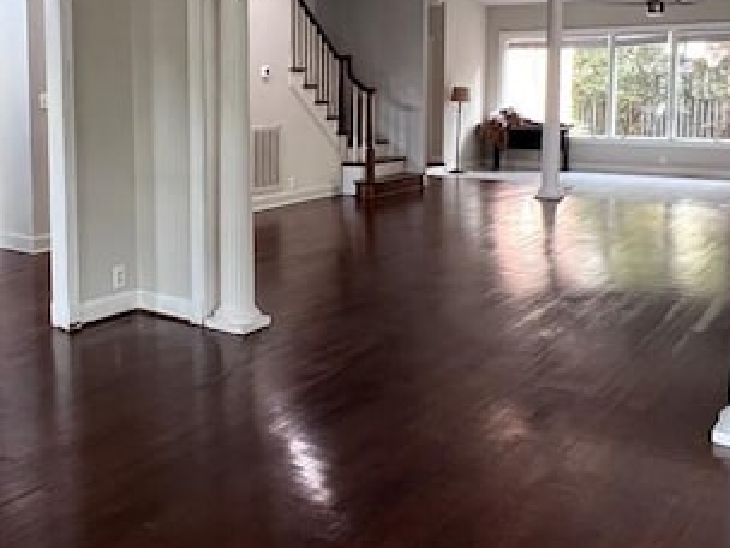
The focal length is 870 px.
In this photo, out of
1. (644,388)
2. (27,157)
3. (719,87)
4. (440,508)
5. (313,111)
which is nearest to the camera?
(440,508)

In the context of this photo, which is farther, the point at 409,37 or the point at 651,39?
the point at 651,39

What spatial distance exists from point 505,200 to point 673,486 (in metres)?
7.26

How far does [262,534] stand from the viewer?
2813 millimetres

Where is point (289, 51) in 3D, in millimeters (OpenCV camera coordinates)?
(-845, -2506, 9644)

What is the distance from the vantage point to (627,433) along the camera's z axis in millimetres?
3760

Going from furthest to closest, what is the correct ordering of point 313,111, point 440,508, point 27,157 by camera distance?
point 313,111 > point 27,157 > point 440,508

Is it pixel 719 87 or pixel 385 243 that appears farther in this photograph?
pixel 719 87

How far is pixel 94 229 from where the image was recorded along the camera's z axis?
4.84 metres

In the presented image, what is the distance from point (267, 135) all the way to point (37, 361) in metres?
5.57

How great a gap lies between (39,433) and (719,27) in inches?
479

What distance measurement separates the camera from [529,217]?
361 inches

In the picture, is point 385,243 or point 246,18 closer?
point 246,18

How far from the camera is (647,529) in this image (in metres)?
3.02

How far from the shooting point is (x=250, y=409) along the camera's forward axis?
3.80 meters

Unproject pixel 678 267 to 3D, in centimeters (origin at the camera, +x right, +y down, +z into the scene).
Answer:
(221, -8, 686)

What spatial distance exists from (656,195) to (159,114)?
7.57m

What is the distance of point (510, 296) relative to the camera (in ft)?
19.2

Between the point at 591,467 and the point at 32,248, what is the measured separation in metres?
4.98

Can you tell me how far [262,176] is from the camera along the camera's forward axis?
9503 mm

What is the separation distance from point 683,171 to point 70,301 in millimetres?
10834

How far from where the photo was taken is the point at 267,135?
9.44 meters

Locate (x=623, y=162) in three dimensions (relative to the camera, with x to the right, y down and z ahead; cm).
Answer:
(383, -175, 1402)
